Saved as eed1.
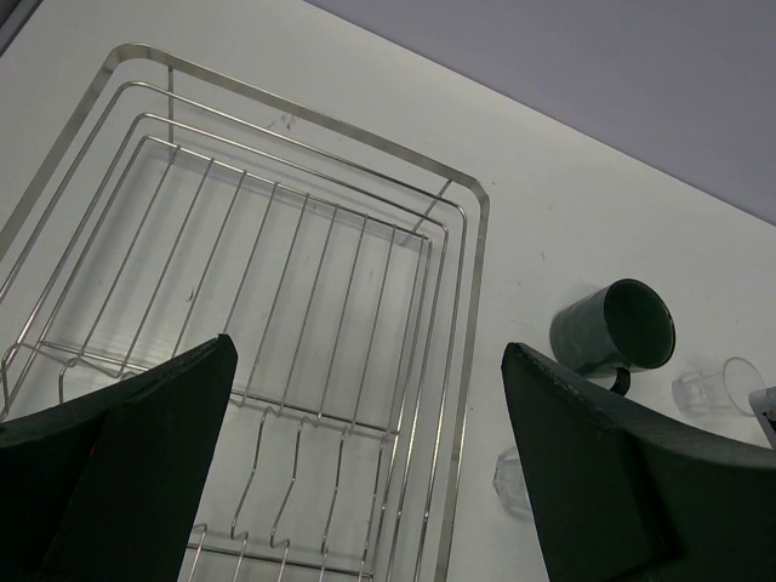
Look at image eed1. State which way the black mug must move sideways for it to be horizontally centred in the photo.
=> Left
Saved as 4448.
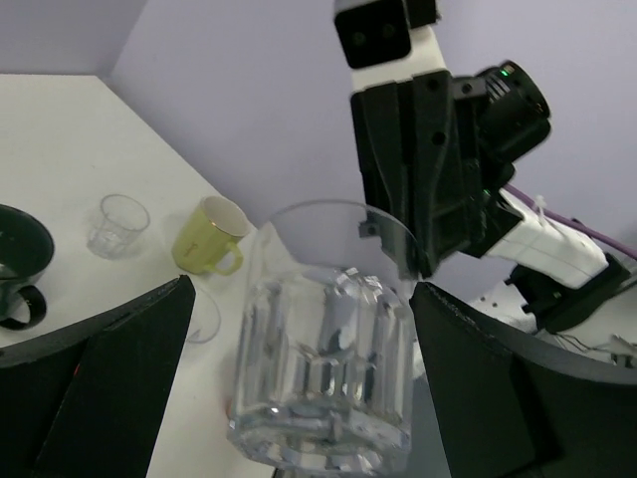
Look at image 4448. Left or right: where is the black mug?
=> Left
